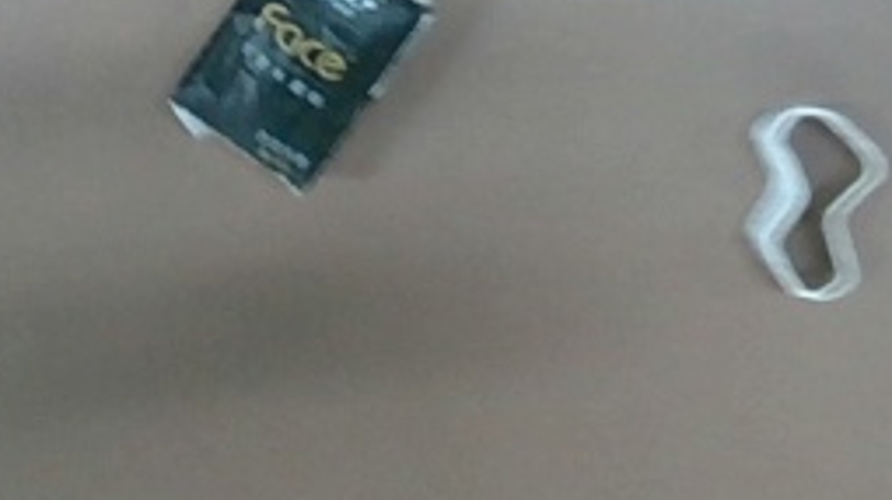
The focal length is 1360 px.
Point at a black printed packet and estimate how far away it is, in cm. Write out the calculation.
Pixel: (320, 26)
Opposite edges: (231, 8), (368, 99)
Size in pixels = sqrt((368 - 231)^2 + (99 - 8)^2) = 164 px
True size ≈ 5.3 cm
Distance = focal length * true size / size in pixels = 1360 * 5.3 / 164 = 44.0 cm
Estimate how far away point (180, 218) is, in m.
0.458
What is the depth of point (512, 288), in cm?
45.9
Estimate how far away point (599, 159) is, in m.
0.453
